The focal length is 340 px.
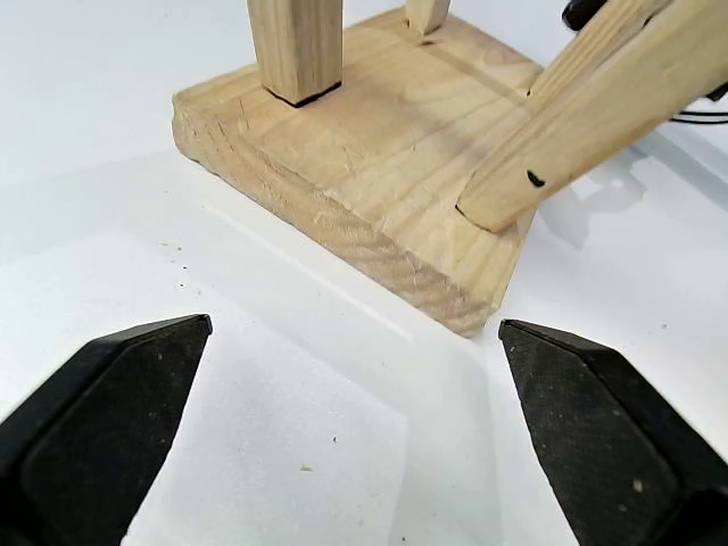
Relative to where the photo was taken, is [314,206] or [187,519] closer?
[187,519]

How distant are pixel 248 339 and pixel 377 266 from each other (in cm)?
5.7

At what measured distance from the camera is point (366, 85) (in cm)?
18.1

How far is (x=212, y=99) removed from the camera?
0.466 ft

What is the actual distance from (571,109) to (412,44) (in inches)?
6.57

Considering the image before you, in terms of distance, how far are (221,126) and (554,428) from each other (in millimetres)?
150

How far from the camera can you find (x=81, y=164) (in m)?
0.134

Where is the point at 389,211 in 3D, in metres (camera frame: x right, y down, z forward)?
(0.010, -0.034, 0.136)

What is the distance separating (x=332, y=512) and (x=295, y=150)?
12.8 cm

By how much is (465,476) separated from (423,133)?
5.93 inches

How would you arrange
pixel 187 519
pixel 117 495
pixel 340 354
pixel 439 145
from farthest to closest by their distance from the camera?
pixel 439 145 → pixel 340 354 → pixel 187 519 → pixel 117 495

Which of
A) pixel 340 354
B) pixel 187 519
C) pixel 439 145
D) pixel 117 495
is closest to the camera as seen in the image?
pixel 117 495

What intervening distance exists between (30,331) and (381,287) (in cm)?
11.6

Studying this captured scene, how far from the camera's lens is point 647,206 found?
23.0cm

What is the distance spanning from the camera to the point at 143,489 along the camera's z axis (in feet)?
0.232

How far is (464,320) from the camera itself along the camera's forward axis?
135mm

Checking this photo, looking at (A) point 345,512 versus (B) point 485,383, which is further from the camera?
(B) point 485,383

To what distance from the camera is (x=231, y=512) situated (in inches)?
3.50

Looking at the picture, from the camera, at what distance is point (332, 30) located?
145mm

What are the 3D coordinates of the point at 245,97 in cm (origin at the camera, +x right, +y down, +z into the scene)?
(-5.1, -8.6, 14.9)

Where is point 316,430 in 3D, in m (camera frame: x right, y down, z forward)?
(-0.014, 0.041, 0.106)

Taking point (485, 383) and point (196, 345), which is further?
point (485, 383)

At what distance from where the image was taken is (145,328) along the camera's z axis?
77 millimetres
